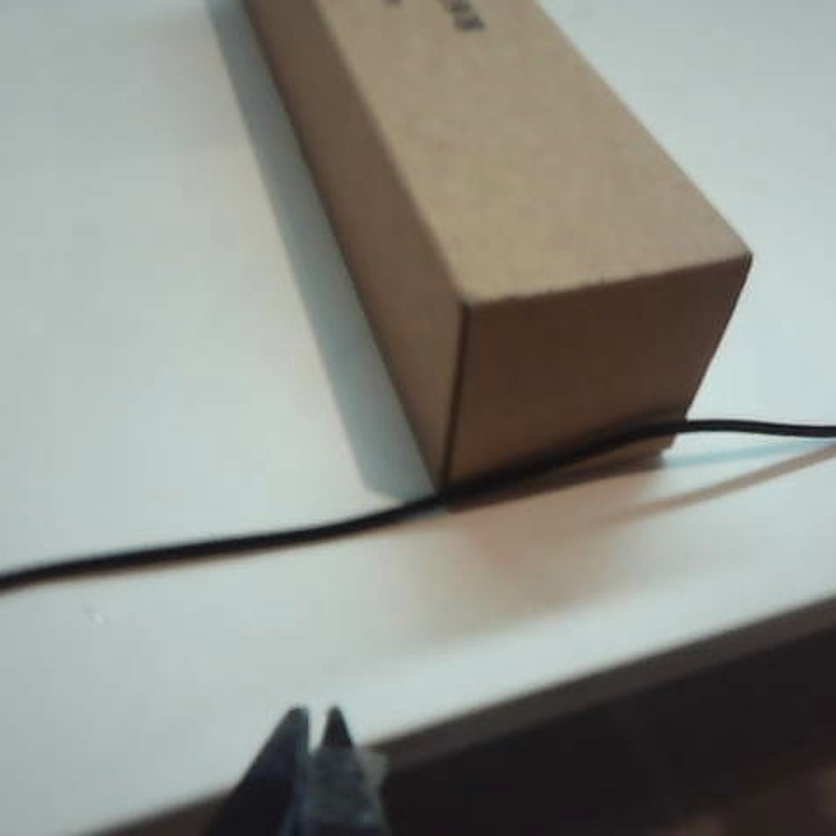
Q1. Is the long brown cardboard box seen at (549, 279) within a radius of 200 millimetres around the gripper fingertips? Return JSON.
A1. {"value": true}

